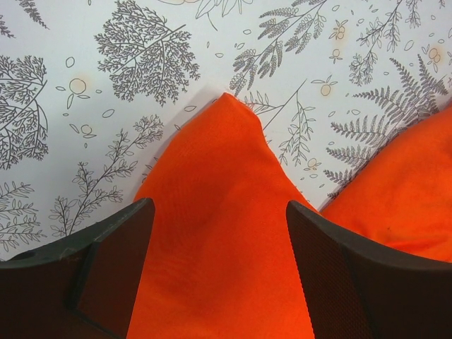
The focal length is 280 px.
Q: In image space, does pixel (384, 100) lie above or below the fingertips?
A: Above
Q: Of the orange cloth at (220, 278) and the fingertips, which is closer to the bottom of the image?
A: The orange cloth at (220, 278)
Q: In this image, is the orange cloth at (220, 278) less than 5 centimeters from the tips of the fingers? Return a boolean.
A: False
